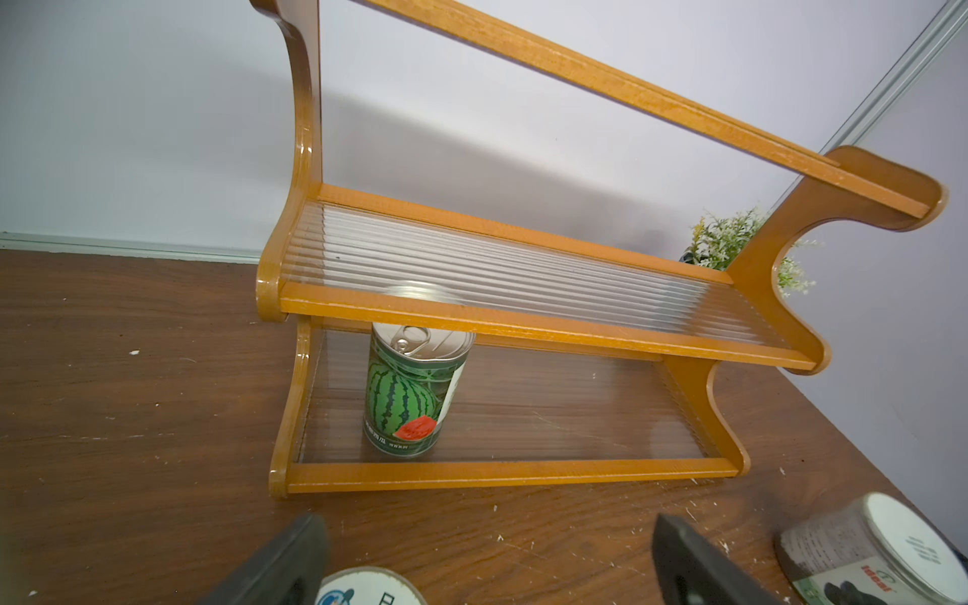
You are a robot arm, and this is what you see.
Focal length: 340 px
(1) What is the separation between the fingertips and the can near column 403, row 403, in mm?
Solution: Around 165 millimetres.
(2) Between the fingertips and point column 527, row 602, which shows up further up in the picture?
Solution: The fingertips.
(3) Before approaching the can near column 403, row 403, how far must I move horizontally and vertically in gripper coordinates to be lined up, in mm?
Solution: Left: 60 millimetres, then down: 70 millimetres.
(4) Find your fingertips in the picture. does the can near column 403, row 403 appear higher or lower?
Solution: Higher.
